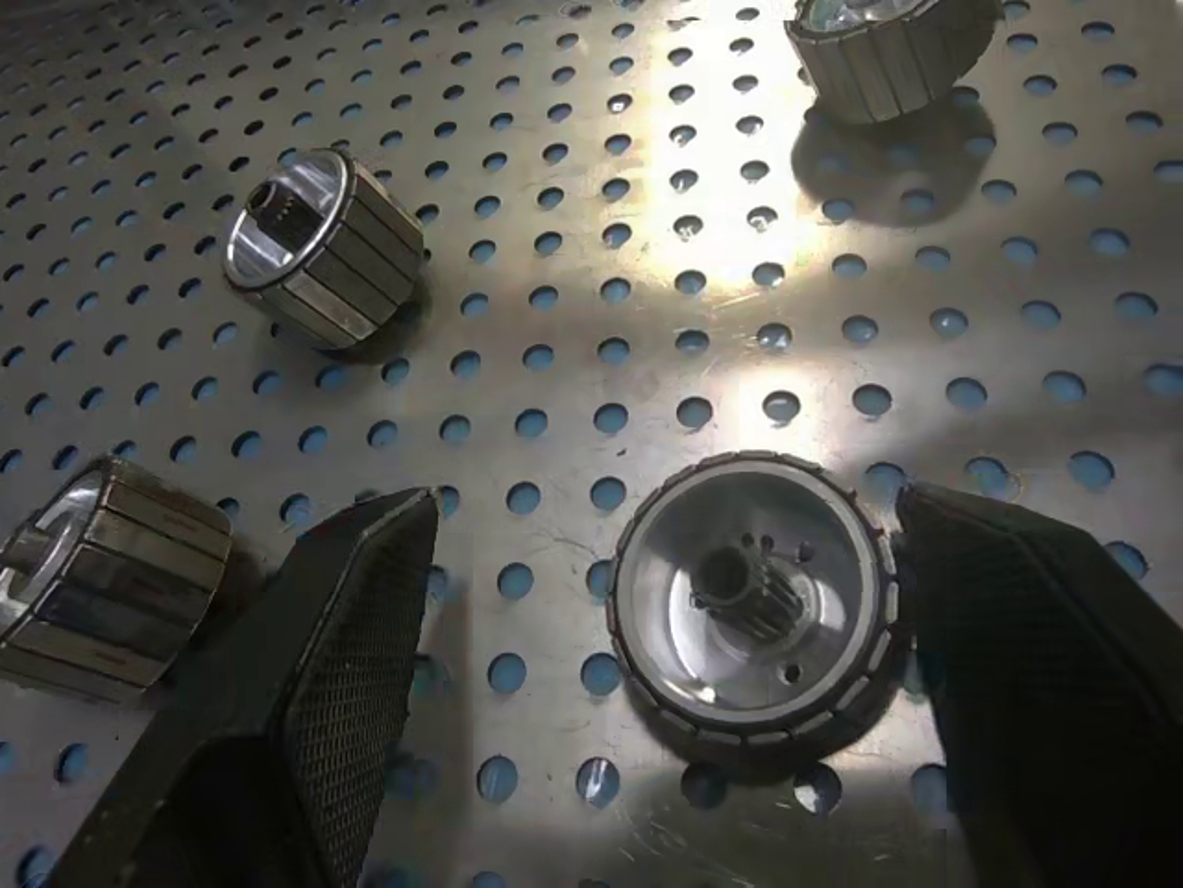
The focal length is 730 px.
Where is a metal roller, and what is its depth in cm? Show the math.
Position in the image: (113, 572)
Endpoints: (48, 686), (156, 480)
Span in the image = sqrt((156 - 48)^2 + (686 - 480)^2) = 233 px
Actual span ≈ 3.4 cm
Distance = focal length * actual span / span in the image = 730 * 3.4 / 233 = 10.7 cm
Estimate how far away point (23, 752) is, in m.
0.122
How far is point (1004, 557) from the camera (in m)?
0.077
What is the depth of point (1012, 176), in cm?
13.5
